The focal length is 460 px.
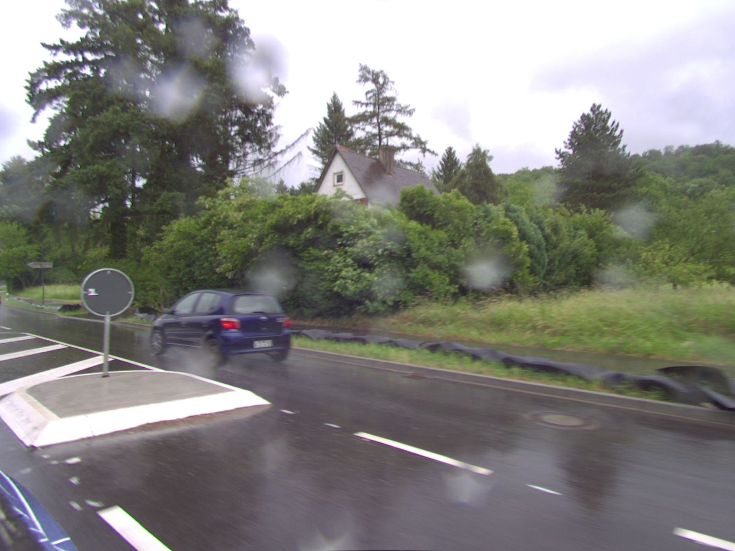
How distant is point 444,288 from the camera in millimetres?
14658

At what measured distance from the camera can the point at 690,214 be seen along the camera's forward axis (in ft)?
82.3

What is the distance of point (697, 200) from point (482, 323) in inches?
883

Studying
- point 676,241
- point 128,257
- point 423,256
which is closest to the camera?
point 423,256

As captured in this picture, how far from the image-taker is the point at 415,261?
14.3 m

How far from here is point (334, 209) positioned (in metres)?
14.8

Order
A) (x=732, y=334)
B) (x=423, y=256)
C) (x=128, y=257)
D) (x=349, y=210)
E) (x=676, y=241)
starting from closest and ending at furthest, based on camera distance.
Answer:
(x=732, y=334), (x=423, y=256), (x=349, y=210), (x=676, y=241), (x=128, y=257)

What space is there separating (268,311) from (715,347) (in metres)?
8.55

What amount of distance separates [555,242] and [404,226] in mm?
11710

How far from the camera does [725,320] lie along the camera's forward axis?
9.68m

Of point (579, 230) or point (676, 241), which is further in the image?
point (579, 230)

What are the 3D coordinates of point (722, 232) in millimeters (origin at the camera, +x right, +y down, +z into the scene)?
(20935, -2464, 26134)

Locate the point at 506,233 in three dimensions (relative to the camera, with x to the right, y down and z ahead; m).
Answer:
(4.97, -1.44, 16.17)

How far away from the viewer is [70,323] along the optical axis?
24.3 meters

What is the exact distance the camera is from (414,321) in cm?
1346

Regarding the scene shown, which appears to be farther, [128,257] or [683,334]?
[128,257]

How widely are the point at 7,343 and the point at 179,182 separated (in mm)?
15366

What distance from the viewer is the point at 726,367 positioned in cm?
809

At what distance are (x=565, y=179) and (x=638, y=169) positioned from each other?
10661mm

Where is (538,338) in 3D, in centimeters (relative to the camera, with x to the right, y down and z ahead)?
(416, 149, 1101)

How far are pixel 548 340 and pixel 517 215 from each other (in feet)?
34.2

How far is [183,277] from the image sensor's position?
68.9ft

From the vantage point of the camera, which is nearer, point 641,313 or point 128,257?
point 641,313
